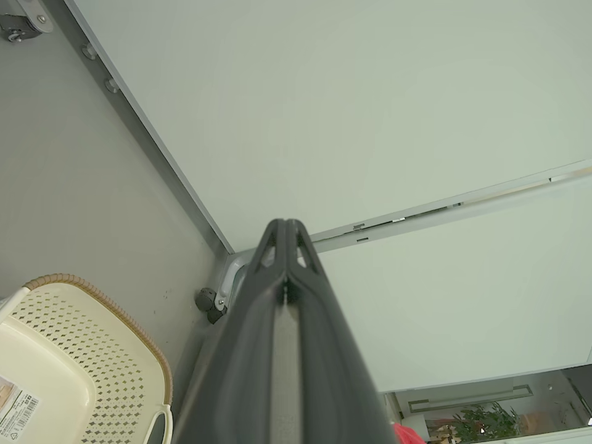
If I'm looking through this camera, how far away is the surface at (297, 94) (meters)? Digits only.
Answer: 0.684
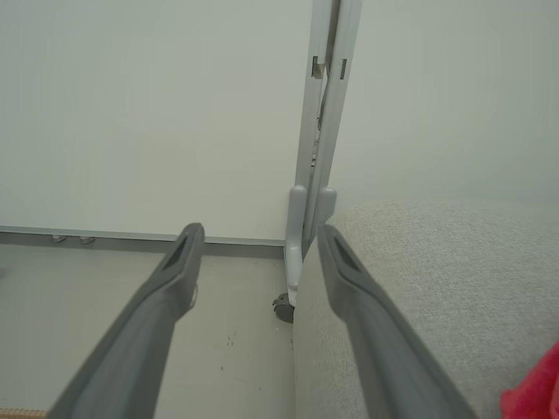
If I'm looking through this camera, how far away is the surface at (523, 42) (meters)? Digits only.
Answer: 0.539
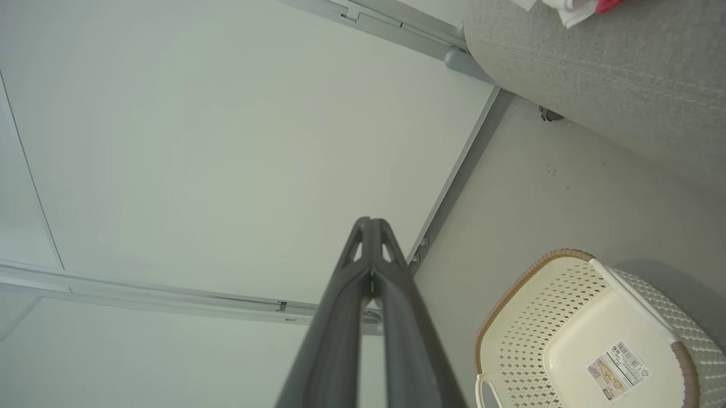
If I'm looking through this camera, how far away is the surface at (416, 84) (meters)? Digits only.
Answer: 0.708
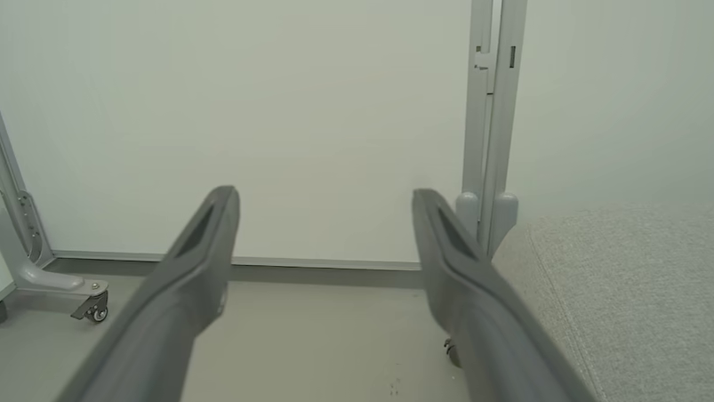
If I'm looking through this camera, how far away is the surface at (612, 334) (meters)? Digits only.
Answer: 0.373
